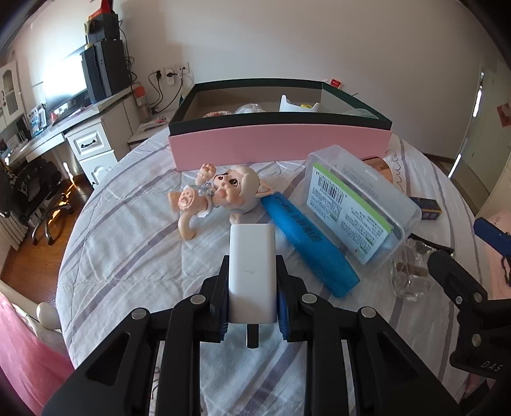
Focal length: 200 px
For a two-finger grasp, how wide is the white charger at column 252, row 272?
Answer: roughly 2.2 cm
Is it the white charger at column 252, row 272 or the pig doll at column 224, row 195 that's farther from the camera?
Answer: the pig doll
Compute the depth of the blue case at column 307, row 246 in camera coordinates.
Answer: roughly 12.7 cm
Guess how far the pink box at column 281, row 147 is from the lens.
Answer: roughly 20.9 cm
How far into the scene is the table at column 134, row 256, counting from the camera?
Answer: roughly 13.4 cm
